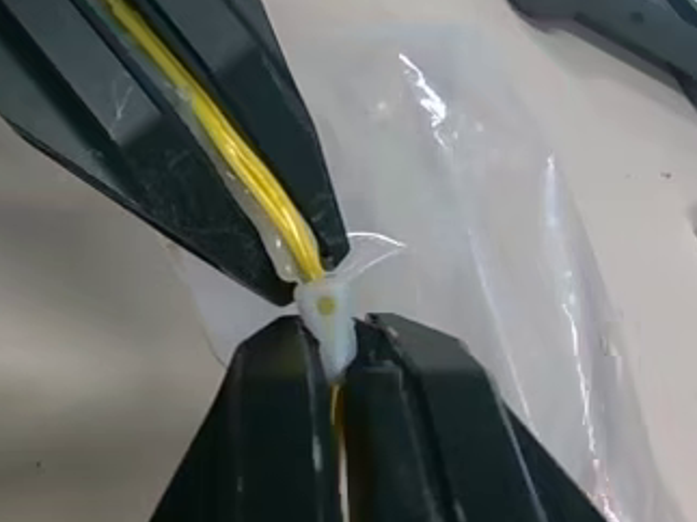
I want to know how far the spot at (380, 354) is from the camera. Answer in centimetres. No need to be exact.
about 9 cm
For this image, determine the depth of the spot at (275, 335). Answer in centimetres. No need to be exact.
about 9 cm
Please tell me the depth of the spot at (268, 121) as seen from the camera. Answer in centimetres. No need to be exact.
about 10 cm
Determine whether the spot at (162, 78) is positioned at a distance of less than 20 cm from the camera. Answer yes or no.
yes
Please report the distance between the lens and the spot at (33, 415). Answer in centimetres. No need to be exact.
about 15 cm
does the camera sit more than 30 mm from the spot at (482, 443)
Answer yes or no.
yes
